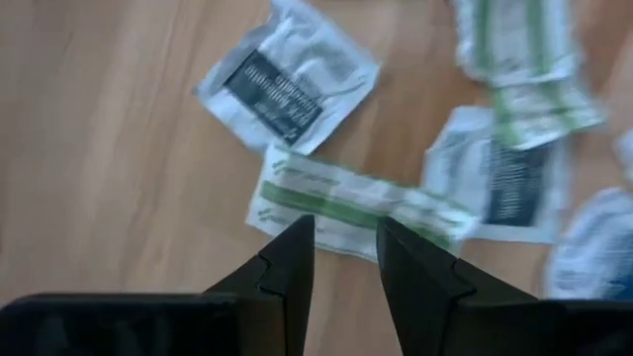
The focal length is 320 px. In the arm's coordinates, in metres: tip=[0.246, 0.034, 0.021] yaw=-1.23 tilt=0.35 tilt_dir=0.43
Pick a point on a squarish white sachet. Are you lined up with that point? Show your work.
Squarish white sachet: pixel (287, 75)
Where the gripper would land: (345, 228)
Error right in the picture ~ -0.022 m
Error up in the picture ~ 0.060 m
Picture right, in the arm's axes = (cos(yaw), sin(yaw)) = (cos(-1.23), sin(-1.23)) = (0.334, -0.942)
Picture up, in the arm's axes = (-sin(yaw), cos(yaw)) = (0.942, 0.334)
Move = error right * picture right + error up * picture up = -0.022 * (0.334, -0.942) + 0.060 * (0.942, 0.334) = (0.049, 0.041) m
New position = tip + move = (0.246, 0.034) + (0.049, 0.041) = (0.295, 0.075) m
Distance to move = sqrt(0.049**2 + 0.041**2) = 0.064 m
Lined up (within 0.02 m)? 0.064 >= 0.02, so no
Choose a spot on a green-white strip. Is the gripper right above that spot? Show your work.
Green-white strip: pixel (357, 202)
Where the gripper would land: (345, 228)
Error right in the picture ~ 0.005 m
Error up in the picture ~ 0.011 m
Picture right, in the arm's axes = (cos(yaw), sin(yaw)) = (cos(-1.23), sin(-1.23)) = (0.334, -0.942)
Picture up, in the arm's axes = (-sin(yaw), cos(yaw)) = (0.942, 0.334)
Move = error right * picture right + error up * picture up = 0.005 * (0.334, -0.942) + 0.011 * (0.942, 0.334) = (0.012, -0.001) m
New position = tip + move = (0.246, 0.034) + (0.012, -0.001) = (0.258, 0.033) m
Distance to move = sqrt(0.012**2 + (-0.001)**2) = 0.012 m
Lined up (within 0.02 m)? 0.012 < 0.02, so yes
